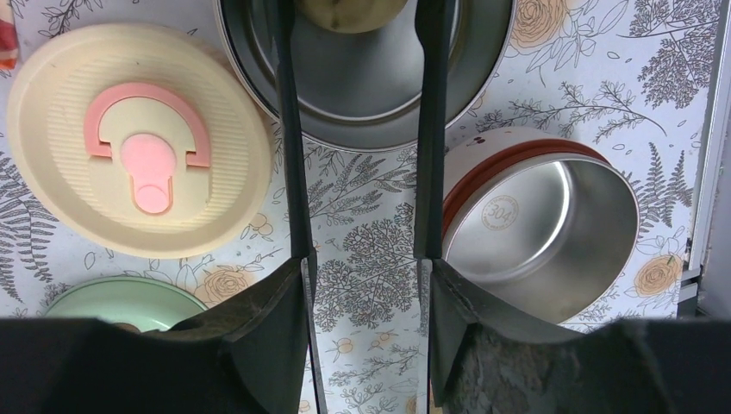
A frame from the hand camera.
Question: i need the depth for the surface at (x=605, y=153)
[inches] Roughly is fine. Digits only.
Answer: 9

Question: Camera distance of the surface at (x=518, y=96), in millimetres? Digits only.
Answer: 214

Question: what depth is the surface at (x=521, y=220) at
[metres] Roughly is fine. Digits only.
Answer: 0.24

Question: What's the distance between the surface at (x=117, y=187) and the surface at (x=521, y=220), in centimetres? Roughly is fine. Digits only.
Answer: 23

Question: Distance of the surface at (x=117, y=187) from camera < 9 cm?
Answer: no

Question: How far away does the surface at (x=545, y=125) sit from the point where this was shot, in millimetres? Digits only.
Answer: 225

